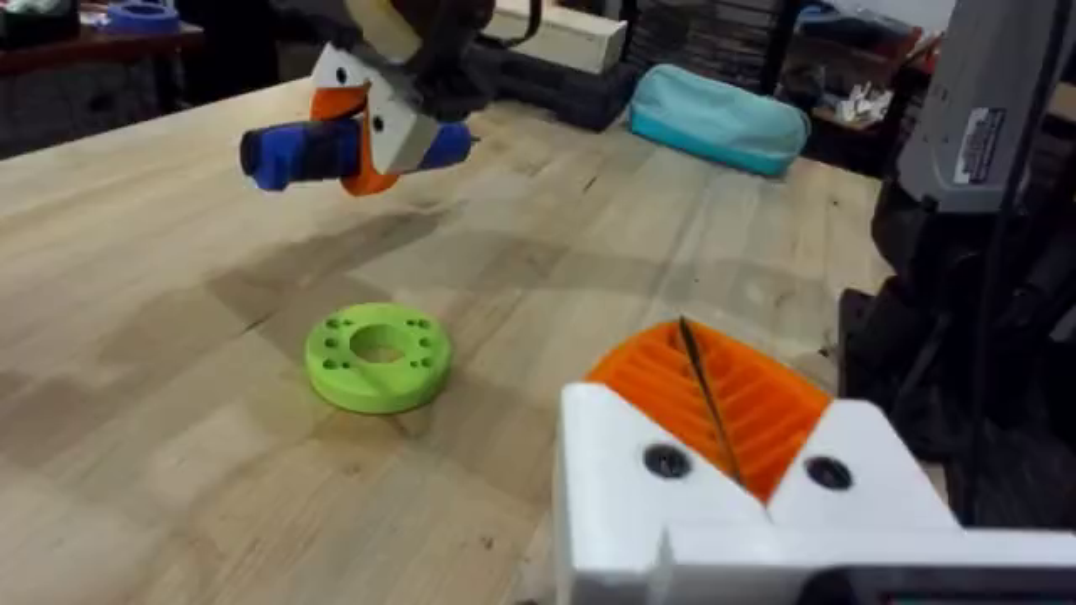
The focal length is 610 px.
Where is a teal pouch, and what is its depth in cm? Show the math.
Pixel: (696, 115)
Endpoints: (633, 93), (801, 149)
Size in pixels = √((801 - 633)² + (149 - 93)²) = 177 px
True size ≈ 23.2 cm
Depth = focal length · true size / size in pixels = 610 · 23.2 / 177 = 80.0 cm
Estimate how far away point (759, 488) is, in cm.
11.9
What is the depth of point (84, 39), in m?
1.034
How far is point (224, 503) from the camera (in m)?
0.300
